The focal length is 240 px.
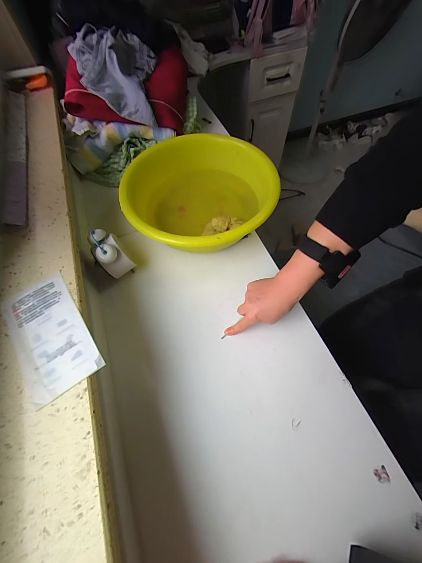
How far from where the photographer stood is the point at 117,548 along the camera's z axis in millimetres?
235

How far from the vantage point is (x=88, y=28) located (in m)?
0.608

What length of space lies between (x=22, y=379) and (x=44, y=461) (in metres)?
0.103

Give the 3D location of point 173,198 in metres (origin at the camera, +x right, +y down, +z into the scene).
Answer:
(-0.096, -0.208, 0.598)

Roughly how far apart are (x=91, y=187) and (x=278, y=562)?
2.817ft

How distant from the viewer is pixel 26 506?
247mm

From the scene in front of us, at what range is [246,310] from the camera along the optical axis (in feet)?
1.340

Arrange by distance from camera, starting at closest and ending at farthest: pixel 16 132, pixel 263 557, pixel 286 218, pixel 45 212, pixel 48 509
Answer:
1. pixel 48 509
2. pixel 263 557
3. pixel 45 212
4. pixel 16 132
5. pixel 286 218

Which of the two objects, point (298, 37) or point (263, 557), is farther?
point (298, 37)

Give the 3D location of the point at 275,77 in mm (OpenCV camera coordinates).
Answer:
(327, -1031, 1199)

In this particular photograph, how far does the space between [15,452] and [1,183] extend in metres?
0.465

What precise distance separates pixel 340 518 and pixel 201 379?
27.1cm

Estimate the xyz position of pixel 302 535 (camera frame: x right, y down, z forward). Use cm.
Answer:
(12.4, 34.6, 32.4)

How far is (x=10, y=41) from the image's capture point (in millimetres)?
628

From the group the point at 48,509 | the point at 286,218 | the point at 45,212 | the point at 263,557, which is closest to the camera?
the point at 48,509

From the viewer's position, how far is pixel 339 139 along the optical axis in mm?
1980

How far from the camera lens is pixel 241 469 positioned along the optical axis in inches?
14.41

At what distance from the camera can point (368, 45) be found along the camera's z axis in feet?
3.939

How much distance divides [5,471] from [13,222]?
1.219 feet

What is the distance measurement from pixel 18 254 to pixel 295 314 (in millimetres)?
503

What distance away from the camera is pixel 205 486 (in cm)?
35.6

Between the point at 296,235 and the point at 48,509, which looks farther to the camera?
the point at 296,235

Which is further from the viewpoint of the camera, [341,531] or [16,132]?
[16,132]
